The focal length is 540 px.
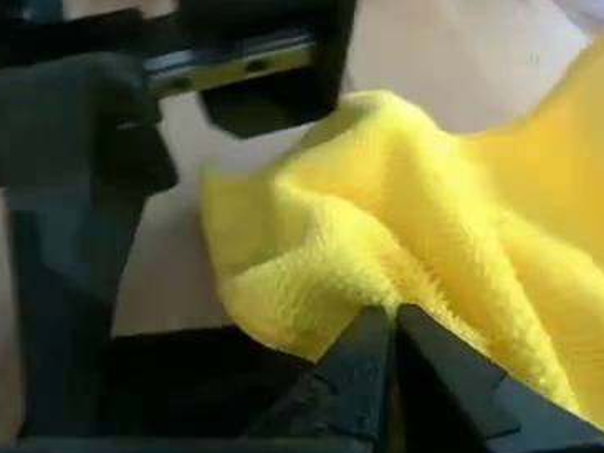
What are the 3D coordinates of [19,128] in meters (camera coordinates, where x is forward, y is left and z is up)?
(0.116, 0.057, 0.020)

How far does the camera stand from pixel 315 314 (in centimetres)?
11.0

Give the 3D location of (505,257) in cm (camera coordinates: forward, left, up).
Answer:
(12.1, -4.7, -0.7)

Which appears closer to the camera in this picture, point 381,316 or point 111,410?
point 381,316

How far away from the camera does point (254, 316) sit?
0.116 meters

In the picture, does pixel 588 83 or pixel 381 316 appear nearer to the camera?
pixel 381 316

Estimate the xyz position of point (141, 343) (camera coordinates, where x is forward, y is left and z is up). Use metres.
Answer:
(0.140, 0.040, -0.030)

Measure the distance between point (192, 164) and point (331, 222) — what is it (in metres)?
0.086

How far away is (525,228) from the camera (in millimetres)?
130

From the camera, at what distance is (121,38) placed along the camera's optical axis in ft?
0.427

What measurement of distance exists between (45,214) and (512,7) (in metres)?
0.193

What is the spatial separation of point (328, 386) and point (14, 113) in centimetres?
8.7

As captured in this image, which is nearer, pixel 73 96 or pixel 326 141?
pixel 73 96

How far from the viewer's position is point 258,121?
159 millimetres

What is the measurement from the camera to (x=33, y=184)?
12.0 centimetres

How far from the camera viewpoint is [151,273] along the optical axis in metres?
0.158

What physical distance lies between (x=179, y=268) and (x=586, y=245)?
109 mm

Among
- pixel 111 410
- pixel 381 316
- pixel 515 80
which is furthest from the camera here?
pixel 515 80

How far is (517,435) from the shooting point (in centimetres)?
5.7

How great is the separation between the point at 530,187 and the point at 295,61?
0.228 feet

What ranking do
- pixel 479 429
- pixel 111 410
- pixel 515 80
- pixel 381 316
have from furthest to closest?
pixel 515 80 > pixel 111 410 > pixel 381 316 > pixel 479 429

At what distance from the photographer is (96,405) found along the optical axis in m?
0.125

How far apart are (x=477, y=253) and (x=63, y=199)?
0.091 metres
